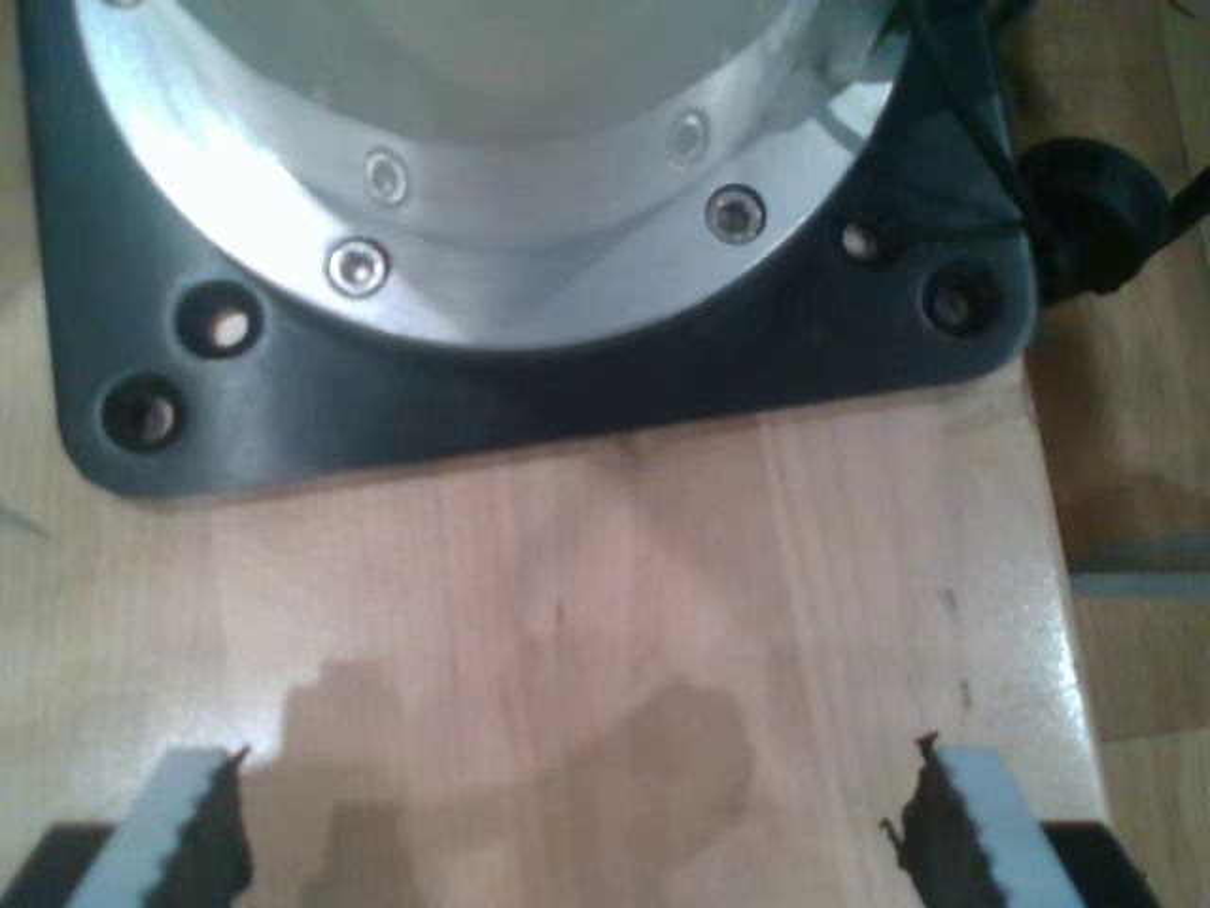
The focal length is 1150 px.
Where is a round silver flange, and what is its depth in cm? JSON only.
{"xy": [513, 171], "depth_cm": 10.7}
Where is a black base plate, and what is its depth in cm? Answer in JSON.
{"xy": [551, 388], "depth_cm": 15.9}
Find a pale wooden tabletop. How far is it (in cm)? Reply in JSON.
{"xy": [624, 606], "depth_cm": 17.6}
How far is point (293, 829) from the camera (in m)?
0.171
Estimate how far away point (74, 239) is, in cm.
17.1
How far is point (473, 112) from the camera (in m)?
0.095
